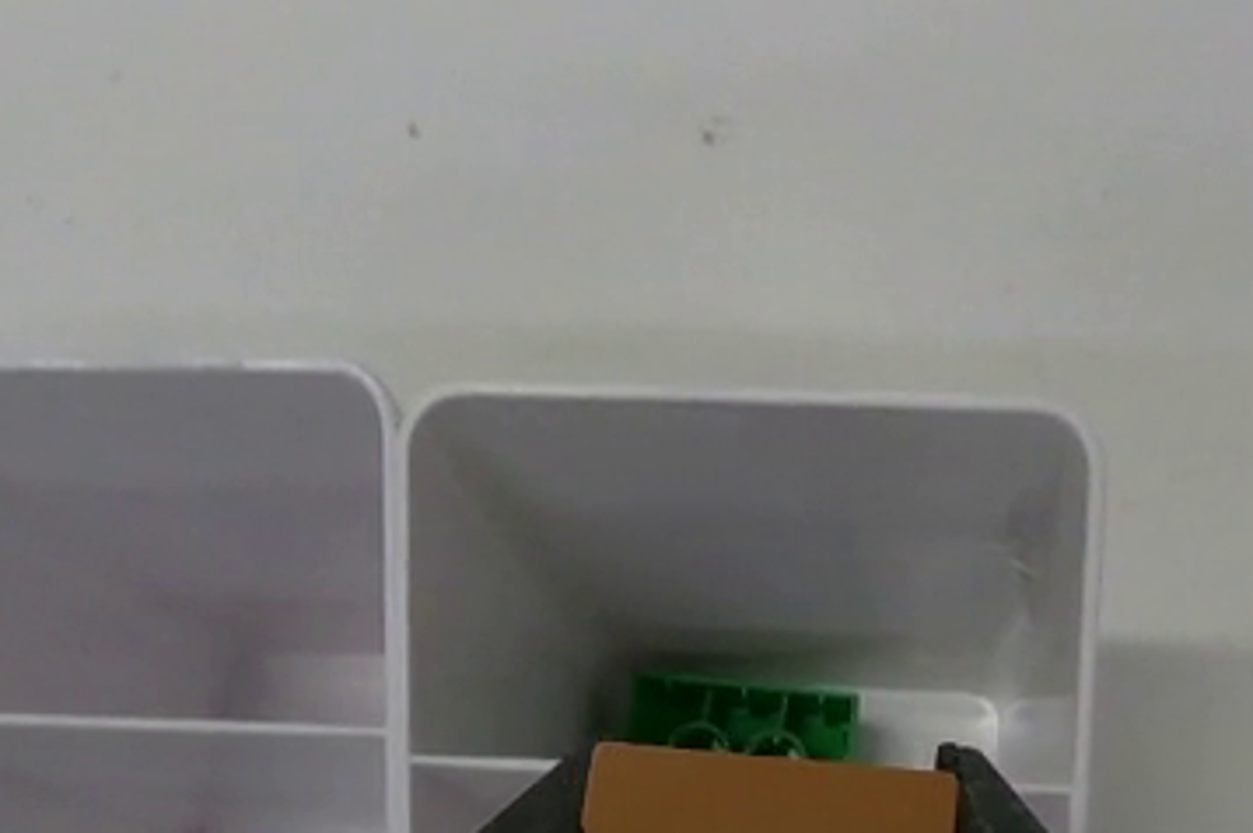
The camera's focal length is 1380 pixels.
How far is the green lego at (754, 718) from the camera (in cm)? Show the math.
Real size ≈ 4.7 cm
Edge pixels: (633, 706), (855, 728)
Size in pixels = √((855 - 633)² + (728 - 706)²) = 223 px
Depth = focal length · real size / size in pixels = 1380 · 4.7 / 223 = 29.1 cm
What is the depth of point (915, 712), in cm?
30.5
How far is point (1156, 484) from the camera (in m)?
0.32
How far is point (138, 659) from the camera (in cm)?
28.2
